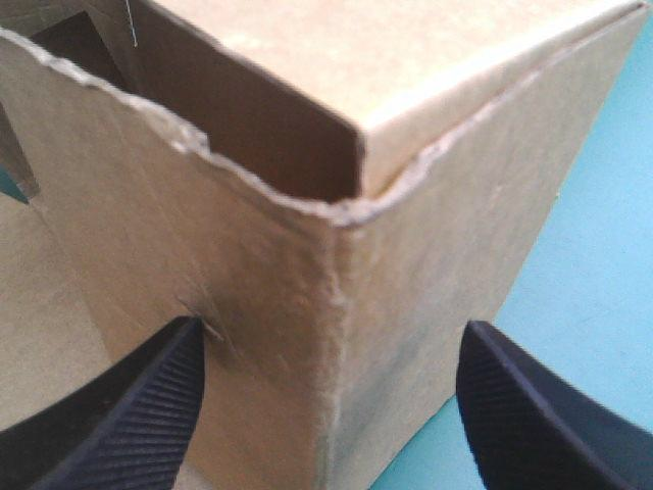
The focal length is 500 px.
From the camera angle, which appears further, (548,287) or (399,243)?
(548,287)

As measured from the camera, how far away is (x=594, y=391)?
24.0 centimetres

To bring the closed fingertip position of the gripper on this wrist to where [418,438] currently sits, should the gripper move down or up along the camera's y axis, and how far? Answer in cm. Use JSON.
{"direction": "down", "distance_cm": 6.8}

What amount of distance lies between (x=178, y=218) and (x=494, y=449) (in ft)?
0.25

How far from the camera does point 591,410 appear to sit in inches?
3.21

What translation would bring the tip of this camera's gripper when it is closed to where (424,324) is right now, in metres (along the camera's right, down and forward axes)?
(0.025, -0.005, 0.012)

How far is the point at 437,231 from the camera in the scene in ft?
0.34

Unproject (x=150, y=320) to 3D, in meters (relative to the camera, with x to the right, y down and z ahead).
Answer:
(-0.052, 0.029, 0.150)

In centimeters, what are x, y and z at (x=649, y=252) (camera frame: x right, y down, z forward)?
(17.7, 1.7, 27.7)

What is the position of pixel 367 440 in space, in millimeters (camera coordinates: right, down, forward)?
(13, 68, 158)

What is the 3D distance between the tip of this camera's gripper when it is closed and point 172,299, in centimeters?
4.2

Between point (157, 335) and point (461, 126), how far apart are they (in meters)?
0.07

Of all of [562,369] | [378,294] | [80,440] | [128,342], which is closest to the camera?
[80,440]

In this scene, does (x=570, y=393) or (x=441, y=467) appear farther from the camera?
(x=441, y=467)

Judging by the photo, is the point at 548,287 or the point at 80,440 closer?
the point at 80,440

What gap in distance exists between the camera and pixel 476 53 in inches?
3.55

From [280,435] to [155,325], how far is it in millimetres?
49

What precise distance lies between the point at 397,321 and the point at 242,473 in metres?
0.10

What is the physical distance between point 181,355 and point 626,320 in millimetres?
239

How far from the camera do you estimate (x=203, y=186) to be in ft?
0.28

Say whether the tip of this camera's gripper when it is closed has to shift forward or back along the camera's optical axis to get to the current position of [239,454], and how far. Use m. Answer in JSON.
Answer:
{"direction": "forward", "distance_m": 0.045}

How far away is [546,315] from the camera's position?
263 mm

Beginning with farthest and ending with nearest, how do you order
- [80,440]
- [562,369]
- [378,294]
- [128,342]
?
1. [562,369]
2. [128,342]
3. [378,294]
4. [80,440]

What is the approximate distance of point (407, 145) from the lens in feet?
0.28

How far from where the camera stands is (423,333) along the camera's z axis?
0.14m

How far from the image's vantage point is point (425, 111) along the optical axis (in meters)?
0.08

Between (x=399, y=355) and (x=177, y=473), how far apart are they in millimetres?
59
